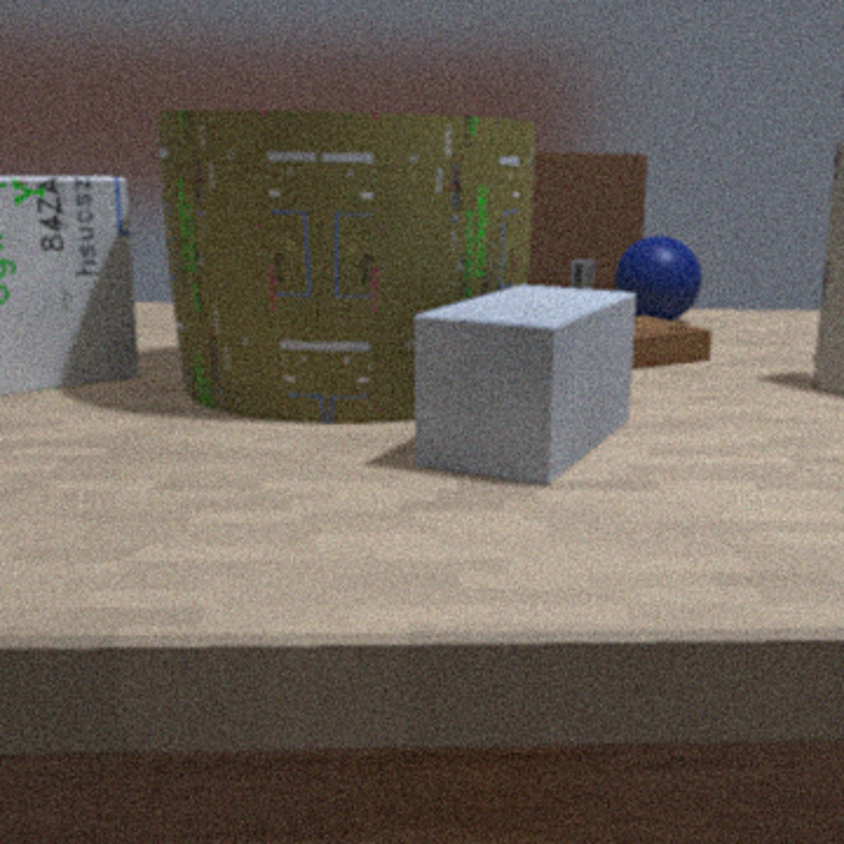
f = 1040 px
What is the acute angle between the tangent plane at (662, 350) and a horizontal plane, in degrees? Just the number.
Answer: 90
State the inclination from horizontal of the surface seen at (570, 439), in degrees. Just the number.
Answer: 90
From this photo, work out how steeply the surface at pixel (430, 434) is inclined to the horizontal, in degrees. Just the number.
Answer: 90
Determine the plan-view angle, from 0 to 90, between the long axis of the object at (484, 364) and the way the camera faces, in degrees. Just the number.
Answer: 27
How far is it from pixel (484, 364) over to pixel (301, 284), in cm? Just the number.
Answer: 10
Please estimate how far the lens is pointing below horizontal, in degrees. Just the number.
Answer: 14
